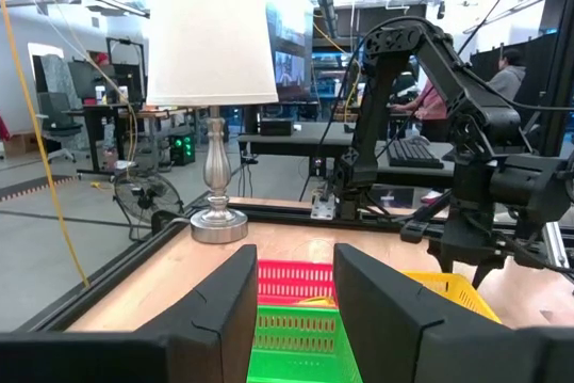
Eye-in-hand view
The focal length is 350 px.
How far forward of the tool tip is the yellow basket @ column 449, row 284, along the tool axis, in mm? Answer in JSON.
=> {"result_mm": 298}
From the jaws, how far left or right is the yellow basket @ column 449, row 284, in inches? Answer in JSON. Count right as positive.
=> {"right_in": 9.7}
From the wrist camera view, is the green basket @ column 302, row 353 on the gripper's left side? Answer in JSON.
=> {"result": false}
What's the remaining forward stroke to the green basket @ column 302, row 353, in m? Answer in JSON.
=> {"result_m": 0.218}
